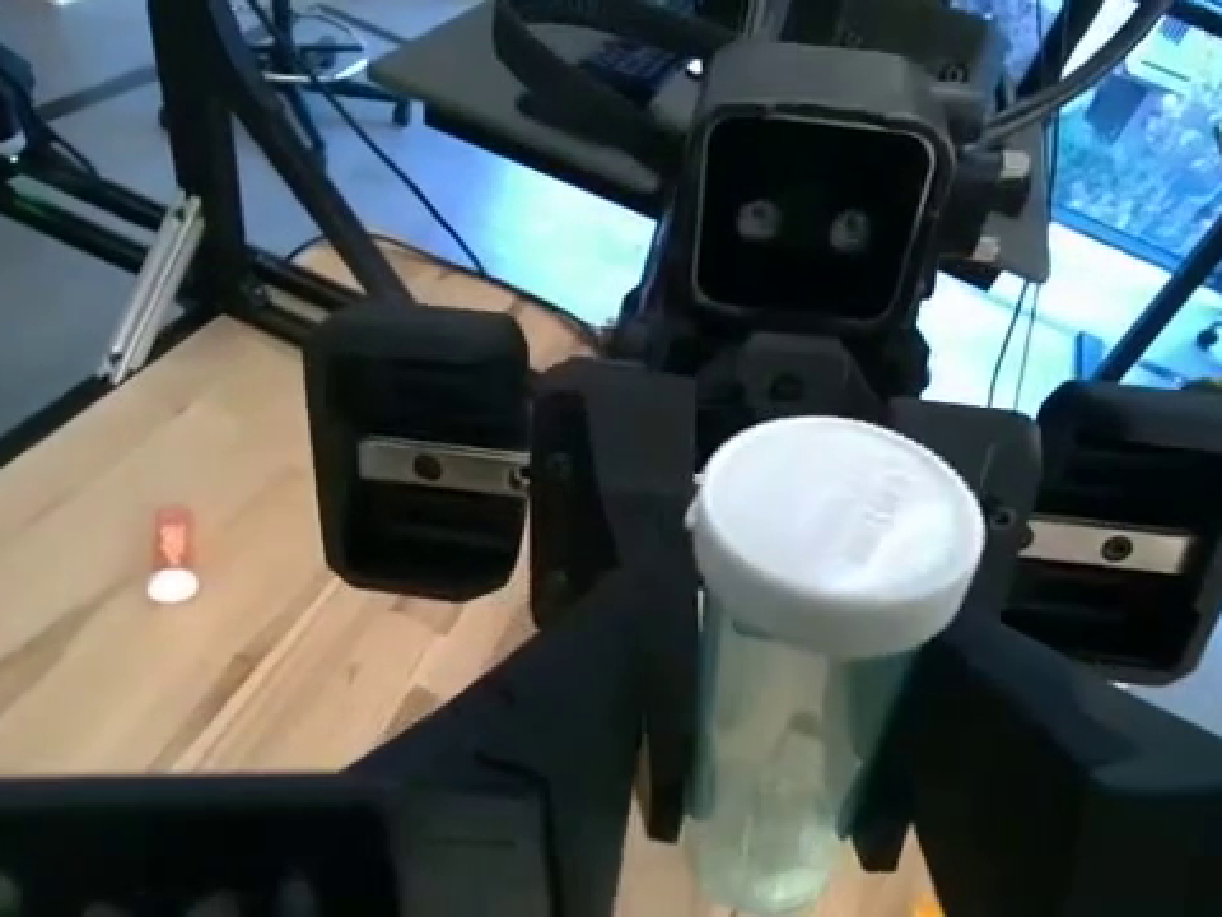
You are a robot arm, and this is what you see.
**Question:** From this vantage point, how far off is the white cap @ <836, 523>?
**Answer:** approximately 7.4 cm

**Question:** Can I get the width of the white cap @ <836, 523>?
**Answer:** approximately 2.5 cm

